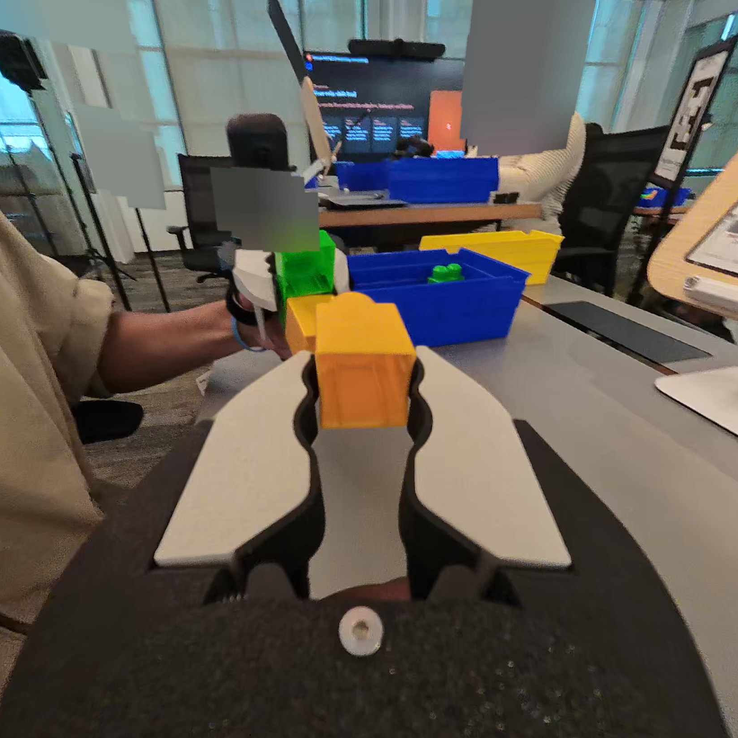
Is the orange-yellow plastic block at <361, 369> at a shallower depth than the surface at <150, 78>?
Yes.
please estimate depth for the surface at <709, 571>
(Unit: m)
0.240 metres.
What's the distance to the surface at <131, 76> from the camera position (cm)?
399.9 centimetres.
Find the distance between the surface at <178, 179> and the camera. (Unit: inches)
173.3 inches.
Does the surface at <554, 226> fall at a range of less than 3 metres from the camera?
Yes.
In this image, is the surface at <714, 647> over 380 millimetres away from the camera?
No.
